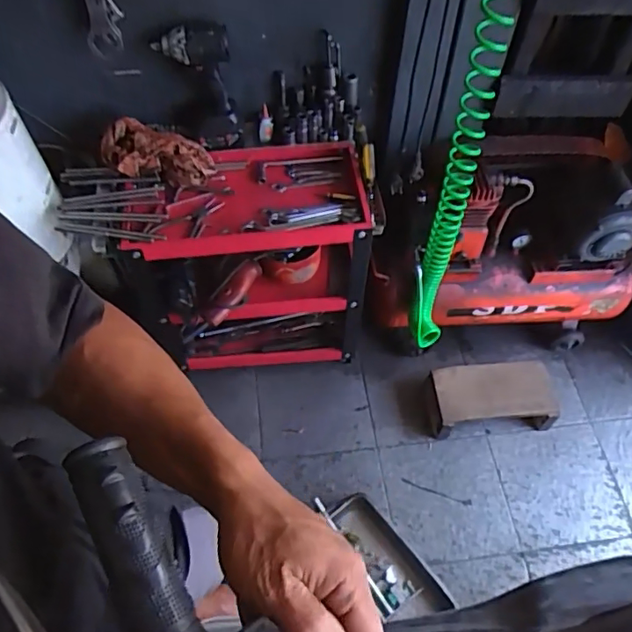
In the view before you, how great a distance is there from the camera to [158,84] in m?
1.091

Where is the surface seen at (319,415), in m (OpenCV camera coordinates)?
(0.010, 0.265, 1.424)

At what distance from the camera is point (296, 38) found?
1.134 m

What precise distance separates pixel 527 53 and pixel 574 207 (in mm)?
351

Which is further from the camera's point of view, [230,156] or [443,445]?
[443,445]

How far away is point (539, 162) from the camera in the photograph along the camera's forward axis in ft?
4.109

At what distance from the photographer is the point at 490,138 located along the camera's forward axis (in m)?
1.248

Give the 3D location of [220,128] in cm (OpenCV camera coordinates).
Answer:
(-20.1, -39.2, 115.0)

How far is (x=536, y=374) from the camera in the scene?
4.548ft

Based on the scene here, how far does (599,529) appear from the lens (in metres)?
1.272

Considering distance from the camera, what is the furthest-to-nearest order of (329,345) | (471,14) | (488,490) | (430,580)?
(329,345)
(488,490)
(430,580)
(471,14)

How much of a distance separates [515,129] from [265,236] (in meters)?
0.707

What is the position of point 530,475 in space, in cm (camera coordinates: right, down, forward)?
(54.2, 40.3, 134.0)

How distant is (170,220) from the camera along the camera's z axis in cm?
108.5

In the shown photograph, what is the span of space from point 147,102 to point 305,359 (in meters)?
0.706

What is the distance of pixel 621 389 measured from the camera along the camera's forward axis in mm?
1485

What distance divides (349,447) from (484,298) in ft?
1.689

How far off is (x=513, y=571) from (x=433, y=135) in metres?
0.994

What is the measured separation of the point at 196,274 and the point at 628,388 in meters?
1.213

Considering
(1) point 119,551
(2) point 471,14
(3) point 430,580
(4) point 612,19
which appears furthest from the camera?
(3) point 430,580

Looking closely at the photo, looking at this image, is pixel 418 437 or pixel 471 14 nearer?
pixel 471 14

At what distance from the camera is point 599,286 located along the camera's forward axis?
135.3 cm

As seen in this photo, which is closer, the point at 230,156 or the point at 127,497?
the point at 127,497
